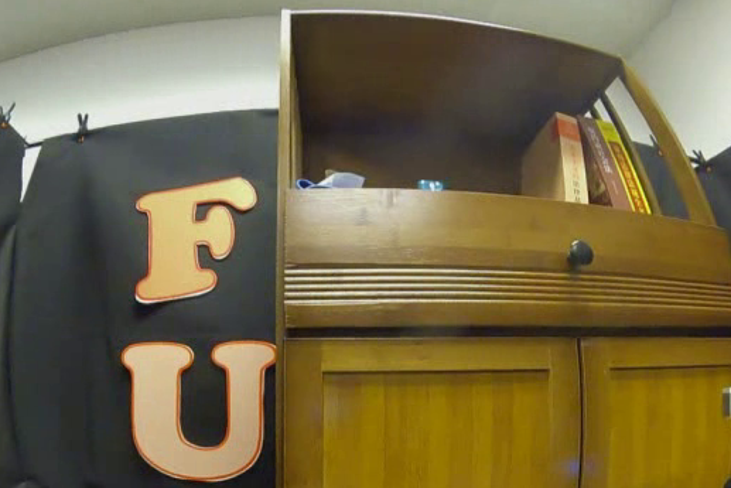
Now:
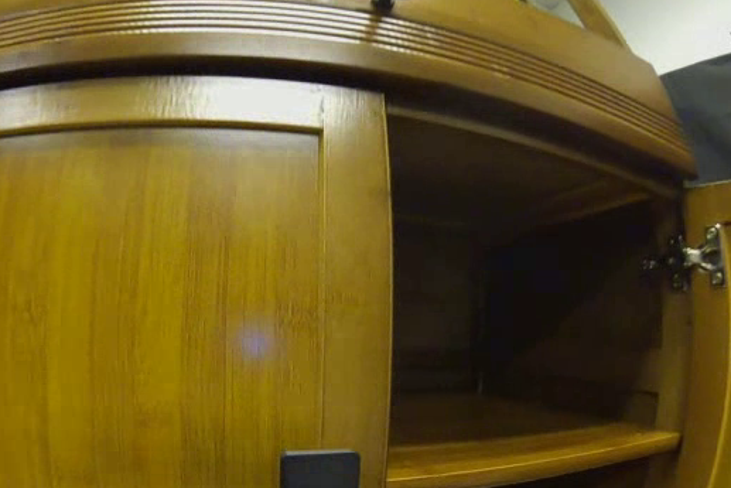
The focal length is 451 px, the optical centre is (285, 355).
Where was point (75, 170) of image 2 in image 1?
[443, 396]
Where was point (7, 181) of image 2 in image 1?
[404, 401]
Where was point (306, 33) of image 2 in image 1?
[543, 300]
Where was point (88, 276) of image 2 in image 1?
[453, 452]
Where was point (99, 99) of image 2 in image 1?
[448, 352]
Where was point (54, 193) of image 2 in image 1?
[433, 409]
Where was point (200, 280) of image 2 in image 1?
[503, 451]
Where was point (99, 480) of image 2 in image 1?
out of view
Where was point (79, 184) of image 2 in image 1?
[446, 405]
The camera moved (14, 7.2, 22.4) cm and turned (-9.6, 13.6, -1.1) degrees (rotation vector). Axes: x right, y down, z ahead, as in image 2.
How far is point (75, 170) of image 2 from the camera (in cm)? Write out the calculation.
Same point in image 1: (443, 396)
Lens distortion: too large to triangulate
Estimated depth ≈ 17.4 cm
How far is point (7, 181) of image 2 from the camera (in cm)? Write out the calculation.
Same point in image 1: (404, 401)
Lens distortion: too large to triangulate
Estimated depth ≈ 16.8 cm
